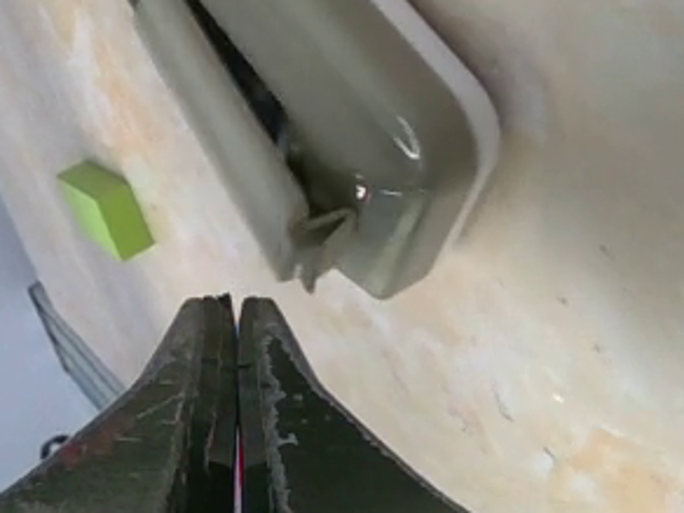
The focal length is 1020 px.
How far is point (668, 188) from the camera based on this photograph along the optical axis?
123 millimetres

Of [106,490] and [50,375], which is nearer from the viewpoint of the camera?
[106,490]

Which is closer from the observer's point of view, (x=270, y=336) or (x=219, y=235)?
(x=270, y=336)

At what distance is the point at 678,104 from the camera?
0.115m

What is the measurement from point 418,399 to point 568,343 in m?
0.066

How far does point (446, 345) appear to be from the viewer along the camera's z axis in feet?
0.643

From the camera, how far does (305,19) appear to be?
0.141 meters

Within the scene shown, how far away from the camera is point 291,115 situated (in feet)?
0.501

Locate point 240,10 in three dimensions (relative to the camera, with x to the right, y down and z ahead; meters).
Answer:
(-0.016, -0.037, 0.150)

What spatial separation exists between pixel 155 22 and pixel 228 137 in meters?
0.027

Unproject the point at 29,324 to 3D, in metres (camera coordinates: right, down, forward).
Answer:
(-0.234, 0.051, 0.747)

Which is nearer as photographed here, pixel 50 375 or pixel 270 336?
pixel 270 336

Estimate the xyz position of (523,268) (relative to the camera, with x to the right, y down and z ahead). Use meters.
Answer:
(0.027, 0.002, 0.159)

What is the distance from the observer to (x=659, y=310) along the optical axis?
0.136 metres

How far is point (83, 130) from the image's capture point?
1.200ft

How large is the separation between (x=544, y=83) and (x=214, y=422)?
0.209 feet

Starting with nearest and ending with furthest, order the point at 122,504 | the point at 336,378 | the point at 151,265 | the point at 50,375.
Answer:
the point at 122,504 → the point at 336,378 → the point at 151,265 → the point at 50,375

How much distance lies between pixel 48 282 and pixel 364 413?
0.441 m

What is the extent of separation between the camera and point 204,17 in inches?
6.41

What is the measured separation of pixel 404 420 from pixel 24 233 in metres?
0.462

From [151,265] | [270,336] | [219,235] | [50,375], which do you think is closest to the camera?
[270,336]

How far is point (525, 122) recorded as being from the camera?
139 mm
